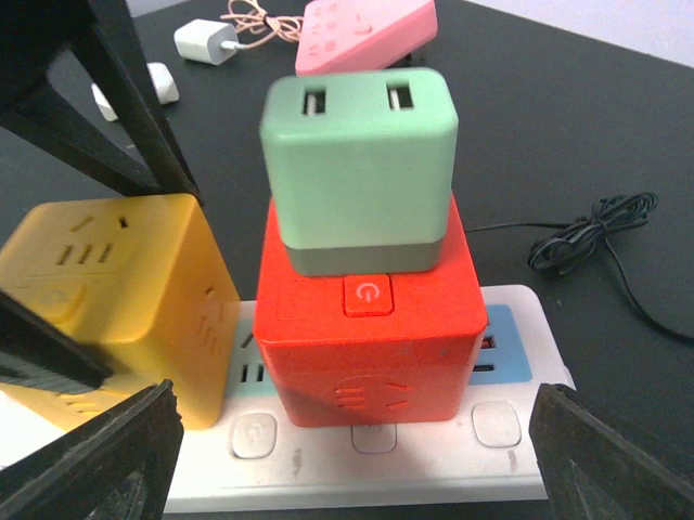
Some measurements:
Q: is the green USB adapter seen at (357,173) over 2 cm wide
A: Yep
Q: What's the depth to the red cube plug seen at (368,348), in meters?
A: 0.106
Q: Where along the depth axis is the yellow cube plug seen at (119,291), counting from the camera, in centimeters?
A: 11.6
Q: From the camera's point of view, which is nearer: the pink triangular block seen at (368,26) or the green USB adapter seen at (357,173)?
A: green USB adapter
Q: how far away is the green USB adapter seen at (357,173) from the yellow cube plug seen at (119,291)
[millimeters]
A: 75
